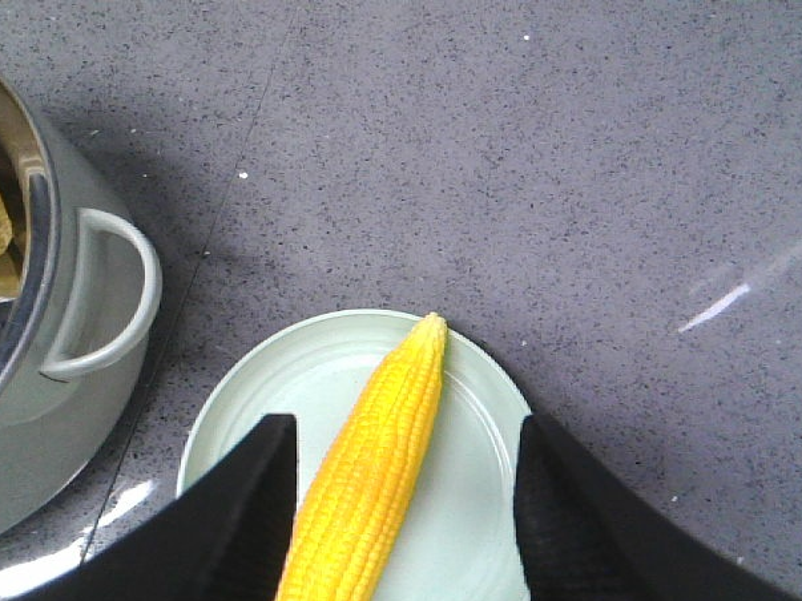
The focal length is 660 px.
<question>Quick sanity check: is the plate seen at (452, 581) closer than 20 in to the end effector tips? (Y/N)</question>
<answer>Y.</answer>
